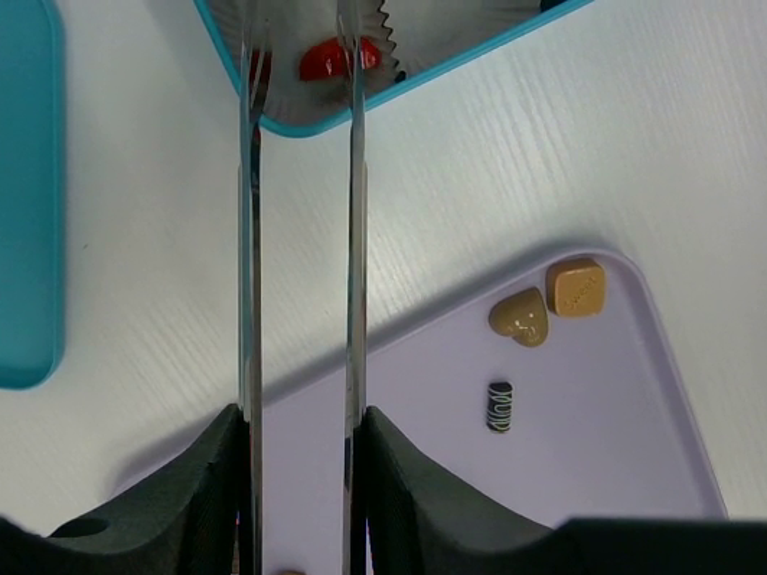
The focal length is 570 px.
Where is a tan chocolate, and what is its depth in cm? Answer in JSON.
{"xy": [577, 281], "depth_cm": 26.5}
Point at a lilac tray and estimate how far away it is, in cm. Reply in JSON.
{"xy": [603, 443], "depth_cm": 30.8}
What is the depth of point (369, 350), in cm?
28.7
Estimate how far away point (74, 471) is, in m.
0.311
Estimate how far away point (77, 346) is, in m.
0.285
